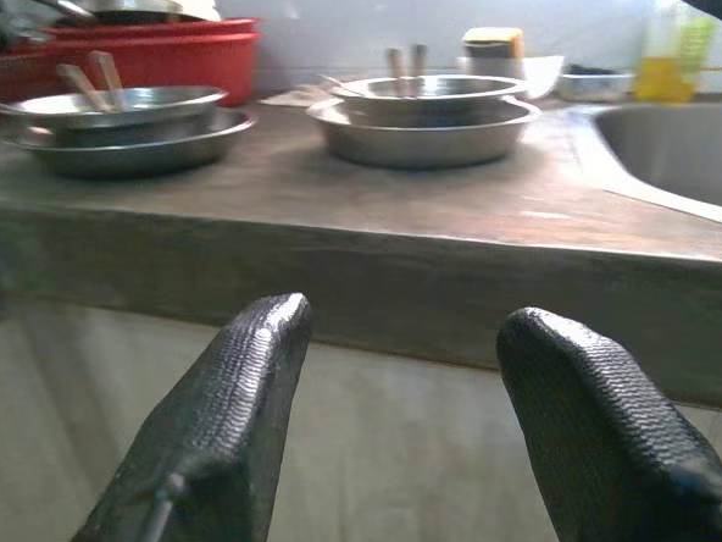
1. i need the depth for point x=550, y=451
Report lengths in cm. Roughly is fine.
8 centimetres
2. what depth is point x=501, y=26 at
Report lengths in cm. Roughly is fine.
68 centimetres
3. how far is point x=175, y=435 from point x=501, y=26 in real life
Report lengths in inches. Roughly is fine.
30 inches
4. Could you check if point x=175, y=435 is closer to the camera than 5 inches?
yes
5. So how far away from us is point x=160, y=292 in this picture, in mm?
324 millimetres
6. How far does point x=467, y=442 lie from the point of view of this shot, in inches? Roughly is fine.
13 inches
